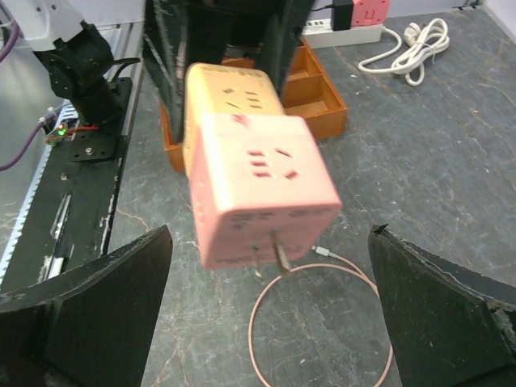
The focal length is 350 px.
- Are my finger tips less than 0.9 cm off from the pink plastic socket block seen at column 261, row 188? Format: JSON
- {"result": false}
